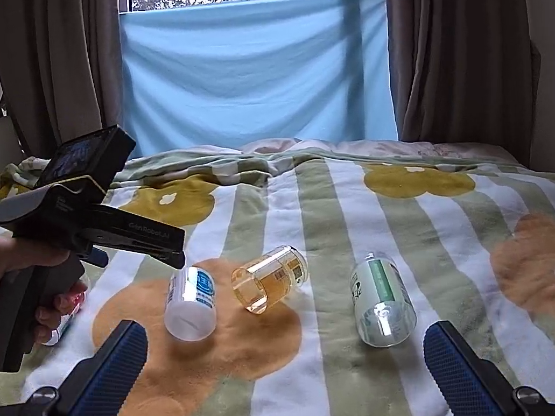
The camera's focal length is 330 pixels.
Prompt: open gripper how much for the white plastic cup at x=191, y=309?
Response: Somewhere near 5.6 centimetres.

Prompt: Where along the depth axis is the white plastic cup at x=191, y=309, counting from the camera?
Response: Estimated at 35.6 centimetres.

